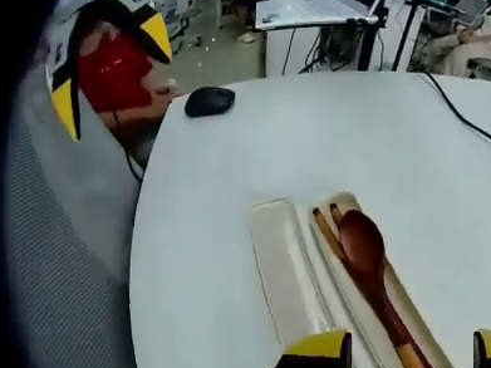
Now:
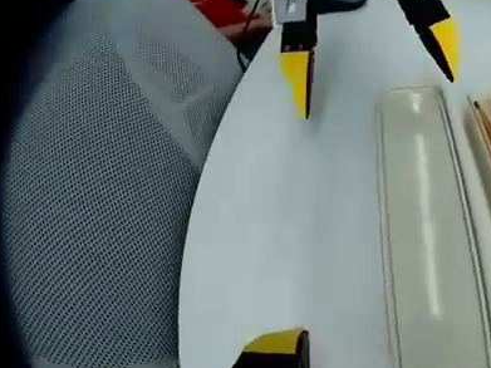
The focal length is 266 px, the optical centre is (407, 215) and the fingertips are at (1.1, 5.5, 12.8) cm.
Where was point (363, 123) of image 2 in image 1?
[237, 235]
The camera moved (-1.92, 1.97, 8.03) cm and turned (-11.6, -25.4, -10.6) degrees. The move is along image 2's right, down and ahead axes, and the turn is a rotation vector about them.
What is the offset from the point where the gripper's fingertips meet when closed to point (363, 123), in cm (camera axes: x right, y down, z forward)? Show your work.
Same point in image 1: (237, 235)
Lens distortion: too large to triangulate
Depth by eye: about 19.6 cm
Right of the camera: about -3.4 cm
Down from the camera: about -7.1 cm
Offset = (right, down, depth) - fingertips = (-3.4, -7.1, 19.6) - (1.1, 5.5, 12.8) = (-4.5, -12.6, 6.8) cm
If I closed now, would that point be between the fingertips? no
